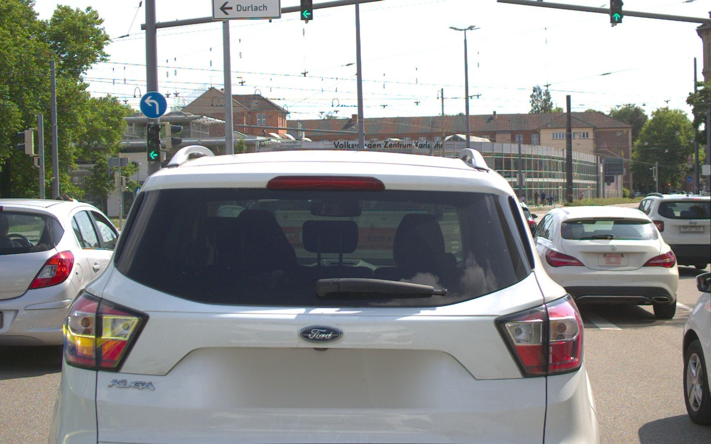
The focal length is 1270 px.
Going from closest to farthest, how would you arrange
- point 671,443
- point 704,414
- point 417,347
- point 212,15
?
point 417,347, point 671,443, point 704,414, point 212,15

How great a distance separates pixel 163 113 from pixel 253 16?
2880 millimetres

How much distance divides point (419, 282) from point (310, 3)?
24.6 metres

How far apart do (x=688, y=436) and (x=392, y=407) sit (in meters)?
5.17

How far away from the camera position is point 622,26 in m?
27.9

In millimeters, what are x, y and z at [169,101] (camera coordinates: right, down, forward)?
(-4026, -2516, 27828)

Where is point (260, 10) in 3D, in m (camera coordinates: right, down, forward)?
(-2.03, -4.51, 27.75)

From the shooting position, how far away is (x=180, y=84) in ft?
91.2

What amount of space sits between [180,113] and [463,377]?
2455 centimetres

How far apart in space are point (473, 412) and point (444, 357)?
0.60 ft

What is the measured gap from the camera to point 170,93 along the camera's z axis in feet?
91.2

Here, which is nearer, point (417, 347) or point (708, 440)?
point (417, 347)

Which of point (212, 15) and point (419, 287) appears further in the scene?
point (212, 15)

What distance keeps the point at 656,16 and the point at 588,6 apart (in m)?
1.55

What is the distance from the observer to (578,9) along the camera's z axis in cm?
2828

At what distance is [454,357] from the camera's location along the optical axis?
362 centimetres

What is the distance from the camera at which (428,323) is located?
361cm

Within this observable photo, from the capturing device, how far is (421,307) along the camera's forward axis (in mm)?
3646

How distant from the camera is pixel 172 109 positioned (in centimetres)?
2779

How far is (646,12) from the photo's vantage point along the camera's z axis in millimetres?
28275

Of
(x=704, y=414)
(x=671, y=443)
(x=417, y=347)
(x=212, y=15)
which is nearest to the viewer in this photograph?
(x=417, y=347)

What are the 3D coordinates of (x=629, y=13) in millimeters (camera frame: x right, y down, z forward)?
(6081, -4470, 27908)

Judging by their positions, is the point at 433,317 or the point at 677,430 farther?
the point at 677,430
